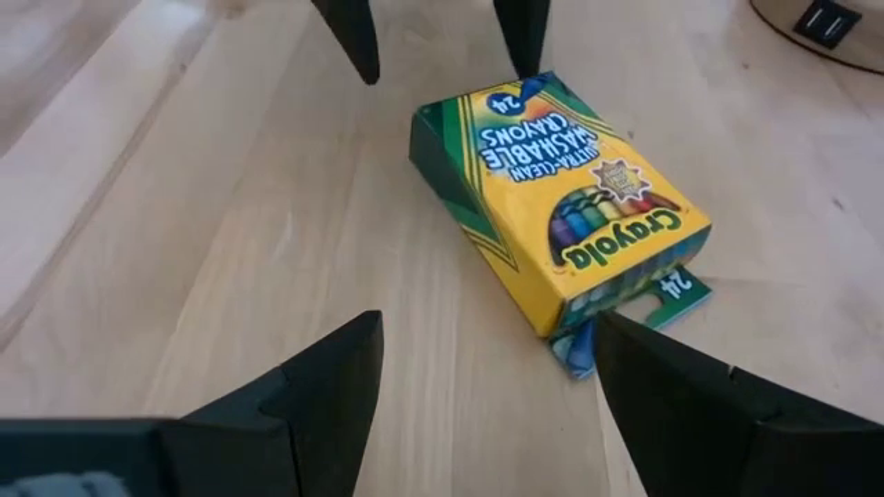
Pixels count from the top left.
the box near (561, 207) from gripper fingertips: 6.2 centimeters
